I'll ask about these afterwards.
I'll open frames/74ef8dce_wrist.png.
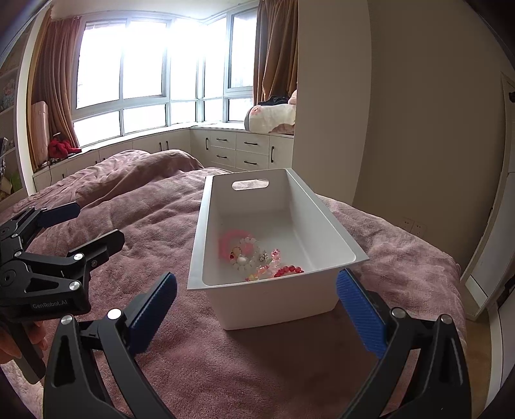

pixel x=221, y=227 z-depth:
0.406 metres
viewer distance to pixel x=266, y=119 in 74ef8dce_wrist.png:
1.374 metres
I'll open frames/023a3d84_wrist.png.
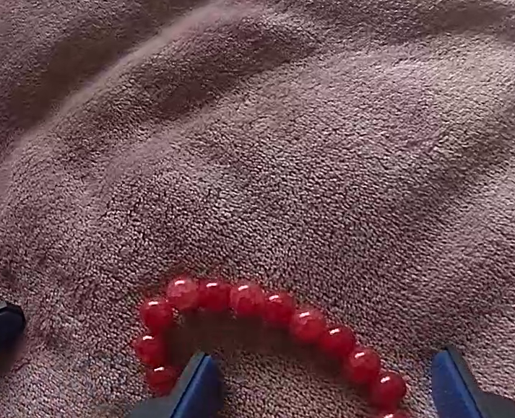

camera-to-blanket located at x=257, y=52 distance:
0.161 metres
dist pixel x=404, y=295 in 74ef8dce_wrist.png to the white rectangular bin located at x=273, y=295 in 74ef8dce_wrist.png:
0.223 metres
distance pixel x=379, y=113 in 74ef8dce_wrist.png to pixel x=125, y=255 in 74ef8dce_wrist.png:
1.042 metres
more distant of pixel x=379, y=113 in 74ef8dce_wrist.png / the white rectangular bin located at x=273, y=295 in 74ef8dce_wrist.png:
Pixel x=379, y=113 in 74ef8dce_wrist.png
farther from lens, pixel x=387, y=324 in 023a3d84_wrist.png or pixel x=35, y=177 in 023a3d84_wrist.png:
Pixel x=35, y=177 in 023a3d84_wrist.png
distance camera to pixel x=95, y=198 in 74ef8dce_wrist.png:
0.473 metres
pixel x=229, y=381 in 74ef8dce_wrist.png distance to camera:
0.151 metres
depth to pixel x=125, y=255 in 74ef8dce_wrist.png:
0.321 metres
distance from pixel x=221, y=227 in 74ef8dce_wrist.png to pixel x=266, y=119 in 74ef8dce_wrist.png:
1.228 metres
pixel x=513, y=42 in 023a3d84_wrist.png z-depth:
0.141 metres
